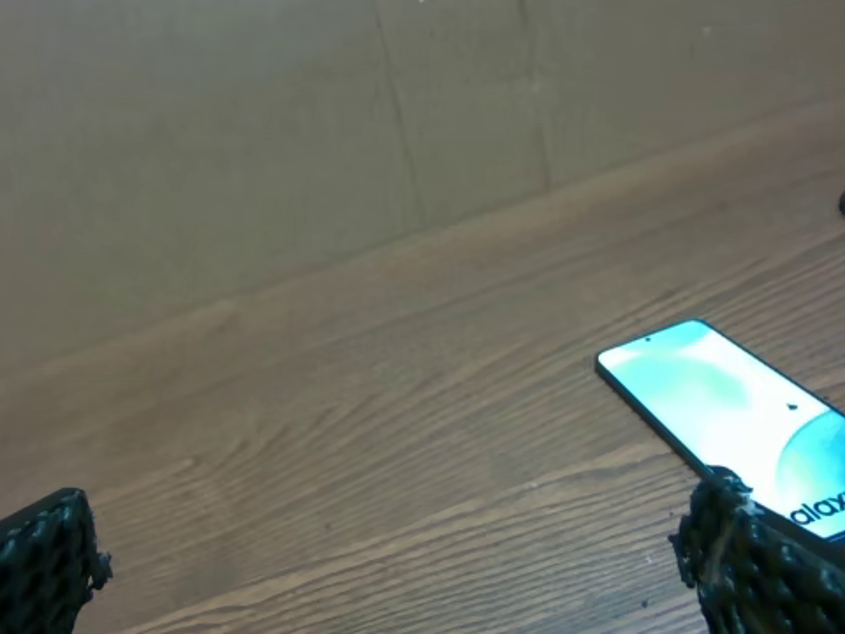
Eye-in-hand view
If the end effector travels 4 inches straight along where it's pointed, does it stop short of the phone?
Yep
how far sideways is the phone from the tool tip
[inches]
right: 7.7
